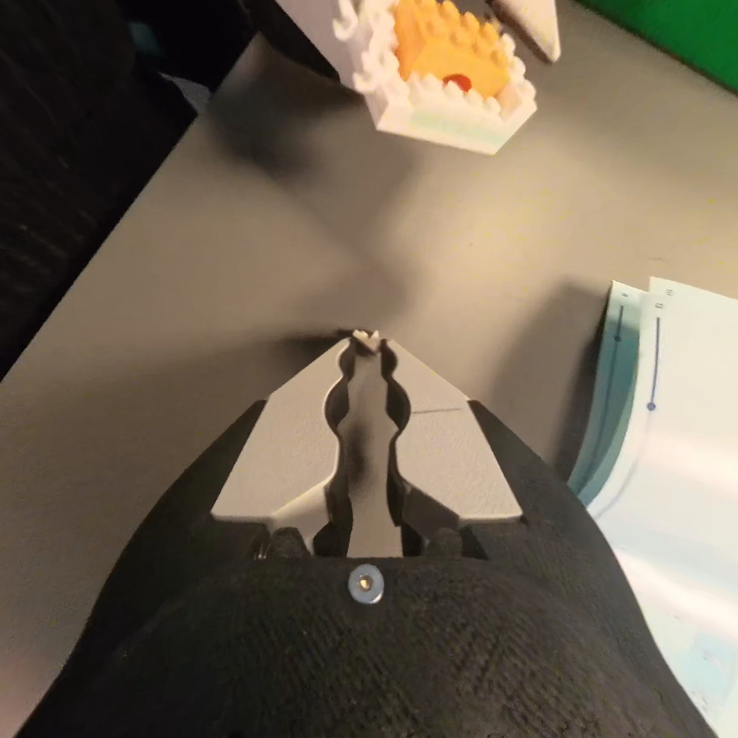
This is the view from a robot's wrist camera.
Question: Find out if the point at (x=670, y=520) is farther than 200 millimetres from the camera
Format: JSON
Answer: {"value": false}

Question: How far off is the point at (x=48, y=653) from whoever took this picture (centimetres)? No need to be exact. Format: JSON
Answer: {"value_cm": 14}

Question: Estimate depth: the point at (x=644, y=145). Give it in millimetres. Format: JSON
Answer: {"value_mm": 170}

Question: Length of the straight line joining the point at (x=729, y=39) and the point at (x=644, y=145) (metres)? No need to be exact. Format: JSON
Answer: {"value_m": 0.06}

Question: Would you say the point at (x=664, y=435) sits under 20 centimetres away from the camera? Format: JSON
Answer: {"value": true}

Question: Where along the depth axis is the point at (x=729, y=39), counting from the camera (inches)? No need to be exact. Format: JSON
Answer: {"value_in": 6}

